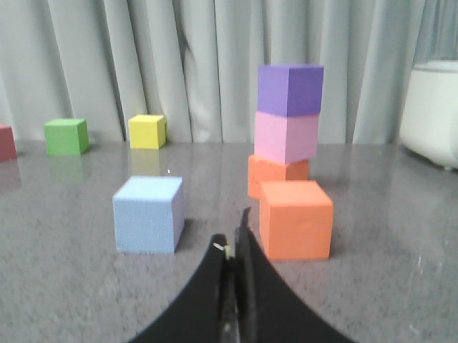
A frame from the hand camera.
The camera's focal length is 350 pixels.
Would the orange cube at (296, 210) make it through a 30mm-wide passage? Yes or no?

no

i need the depth for the orange cube at (296, 210)
I need it in millimetres.

337mm

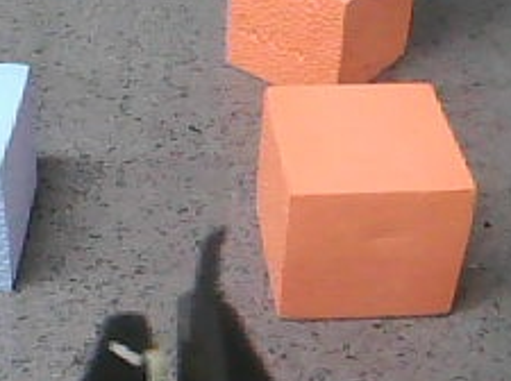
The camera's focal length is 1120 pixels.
i need the depth for the orange cube at (369, 189)
I need it in millimetres.

364mm

